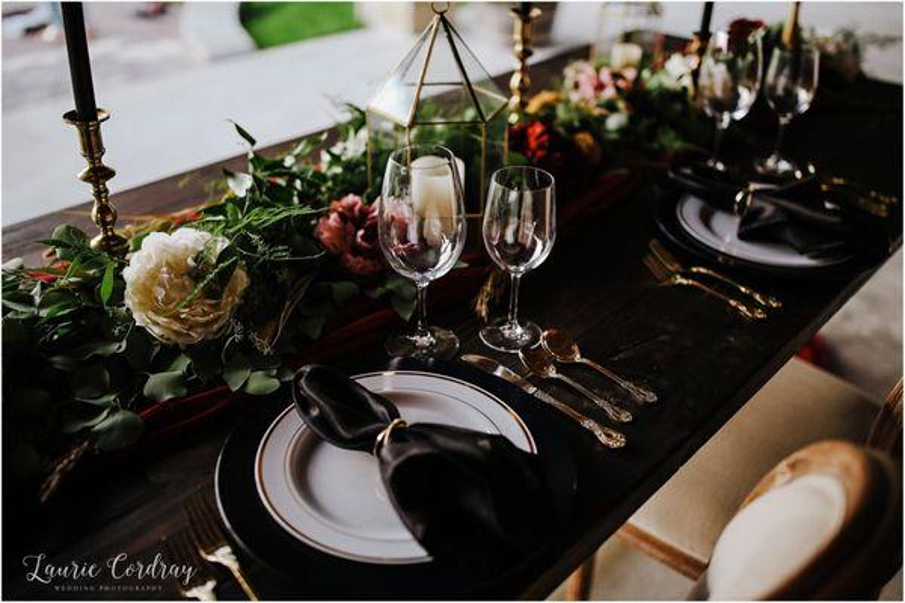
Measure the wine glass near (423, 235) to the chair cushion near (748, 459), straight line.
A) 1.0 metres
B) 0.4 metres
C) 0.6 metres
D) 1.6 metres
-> C
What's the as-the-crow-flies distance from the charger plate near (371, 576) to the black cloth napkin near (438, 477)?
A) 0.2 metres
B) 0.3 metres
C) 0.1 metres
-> C
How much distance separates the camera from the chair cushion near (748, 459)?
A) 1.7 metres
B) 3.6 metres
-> A
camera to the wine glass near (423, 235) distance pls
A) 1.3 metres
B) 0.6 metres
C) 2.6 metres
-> A
